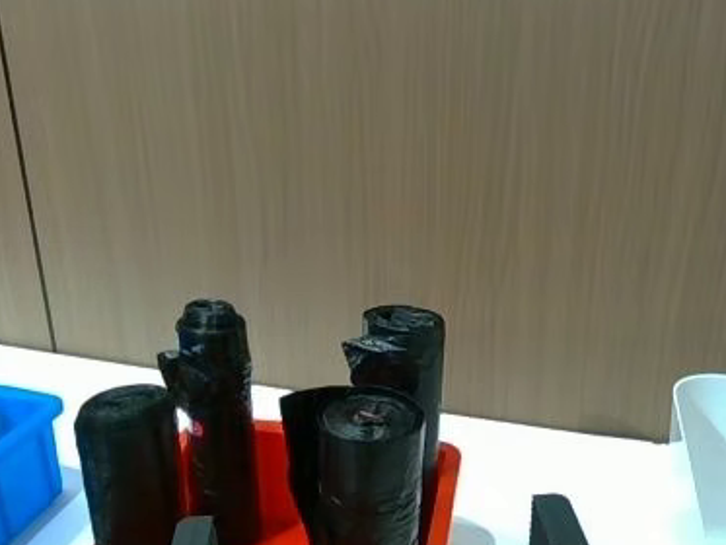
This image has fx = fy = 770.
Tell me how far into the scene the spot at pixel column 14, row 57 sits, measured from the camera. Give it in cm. 66.3 centimetres
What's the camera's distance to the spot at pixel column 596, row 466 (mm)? 580 millimetres
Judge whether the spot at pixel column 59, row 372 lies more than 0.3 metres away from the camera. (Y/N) Y
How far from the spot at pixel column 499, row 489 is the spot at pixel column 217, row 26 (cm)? 41.2 centimetres
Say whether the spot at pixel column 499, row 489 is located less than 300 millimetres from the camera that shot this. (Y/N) N
